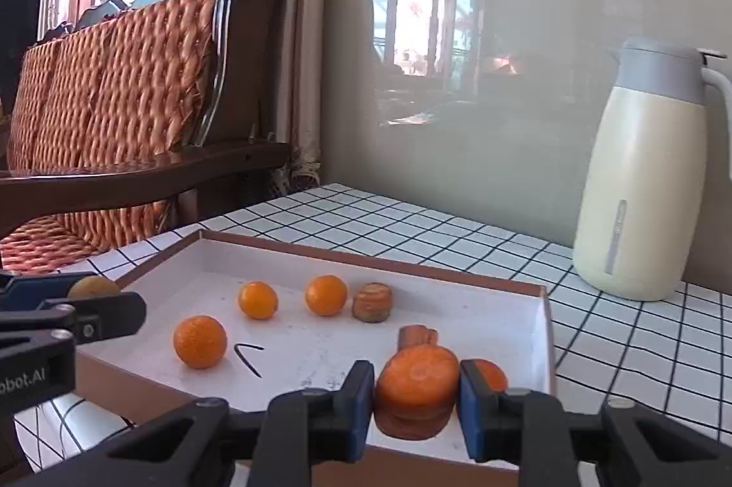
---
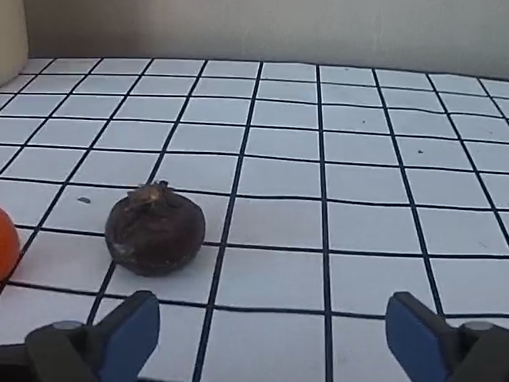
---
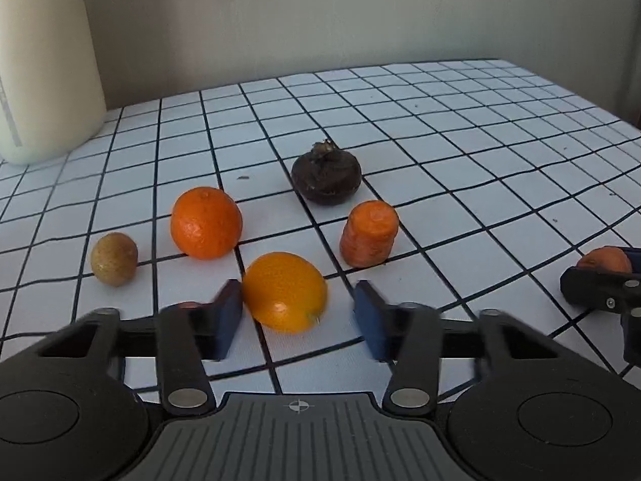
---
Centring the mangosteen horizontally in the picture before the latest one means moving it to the right.
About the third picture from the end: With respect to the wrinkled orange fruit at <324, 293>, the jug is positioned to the right in the frame.
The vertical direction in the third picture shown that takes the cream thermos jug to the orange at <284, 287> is down.
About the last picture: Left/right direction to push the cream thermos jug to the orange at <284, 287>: right.
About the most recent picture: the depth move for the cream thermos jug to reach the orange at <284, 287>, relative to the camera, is closer
